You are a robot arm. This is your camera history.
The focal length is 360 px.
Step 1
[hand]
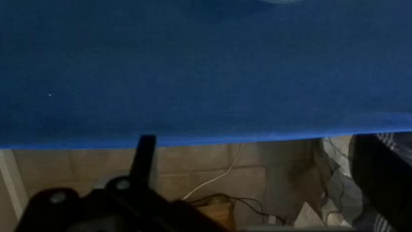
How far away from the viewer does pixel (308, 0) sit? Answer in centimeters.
Roughly 32.1 centimetres from the viewpoint.
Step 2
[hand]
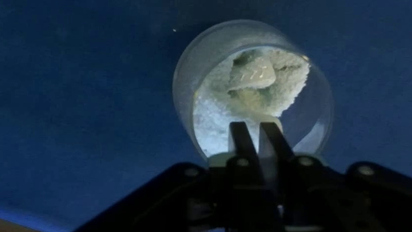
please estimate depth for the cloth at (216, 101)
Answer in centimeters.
It's 18.2 centimetres away.
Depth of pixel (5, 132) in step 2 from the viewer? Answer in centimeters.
Approximately 28.6 centimetres.
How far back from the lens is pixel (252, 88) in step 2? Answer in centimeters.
20.2 centimetres from the camera.
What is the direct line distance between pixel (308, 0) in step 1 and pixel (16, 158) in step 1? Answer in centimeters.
Close to 134.7 centimetres.
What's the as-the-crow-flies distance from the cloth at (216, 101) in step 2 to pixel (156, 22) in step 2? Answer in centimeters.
It's about 11.1 centimetres.
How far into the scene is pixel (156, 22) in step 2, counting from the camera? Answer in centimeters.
26.4 centimetres from the camera.
